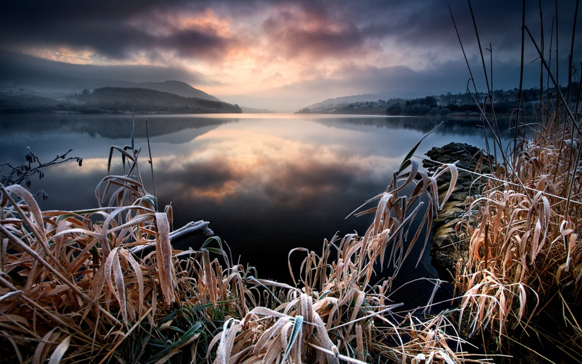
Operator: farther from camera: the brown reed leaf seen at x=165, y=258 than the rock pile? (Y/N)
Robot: N.
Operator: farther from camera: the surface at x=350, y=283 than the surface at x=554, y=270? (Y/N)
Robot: N.
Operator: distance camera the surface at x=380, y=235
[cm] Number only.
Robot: 104.7
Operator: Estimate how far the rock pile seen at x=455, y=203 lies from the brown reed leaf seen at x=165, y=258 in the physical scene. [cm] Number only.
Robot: 332.3
